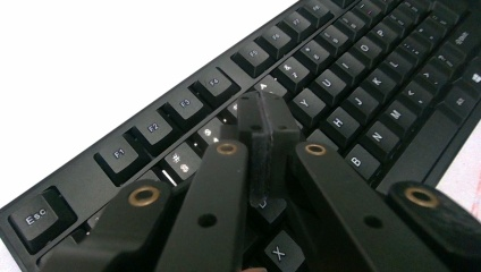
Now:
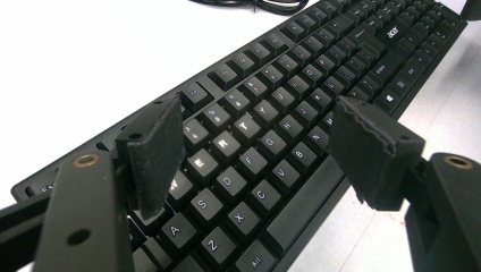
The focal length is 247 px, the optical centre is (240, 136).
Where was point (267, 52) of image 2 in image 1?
[306, 24]
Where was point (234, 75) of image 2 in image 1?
[265, 56]
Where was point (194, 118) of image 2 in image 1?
[215, 116]
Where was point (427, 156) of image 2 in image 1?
out of view
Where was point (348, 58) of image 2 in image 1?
[415, 25]
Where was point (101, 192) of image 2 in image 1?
on the gripper
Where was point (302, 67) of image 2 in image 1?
[353, 41]
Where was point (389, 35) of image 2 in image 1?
out of view
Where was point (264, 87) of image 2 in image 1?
[306, 71]
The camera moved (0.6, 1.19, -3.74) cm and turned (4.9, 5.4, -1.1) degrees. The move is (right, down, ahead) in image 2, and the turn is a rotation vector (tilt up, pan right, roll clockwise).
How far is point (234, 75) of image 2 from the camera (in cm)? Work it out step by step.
Same point in image 1: (265, 56)
Lens distortion: small
With the camera's turn undone = (265, 56) rotated by (-4.9, -5.4, 1.1) degrees = (243, 79)
Parallax in x = 243 - 234 = 9 px, too small to triangulate
Depth ≈ 17.6 cm
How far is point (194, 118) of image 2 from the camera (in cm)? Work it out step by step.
Same point in image 1: (215, 116)
Lens distortion: small
With the camera's turn undone = (215, 116) rotated by (-4.9, -5.4, 1.1) degrees = (191, 136)
Parallax in y = 136 - 118 = 18 px
Pixels from centre = 136 - 136 = 0 px
Depth = (focal length × move down - pixels from centre × move ahead) / parallax = (247 × 1.19 - 0 × (-3.74)) / 18 = (293.93 - 0) / 18 = 293.93 / 18 = 16.3 cm
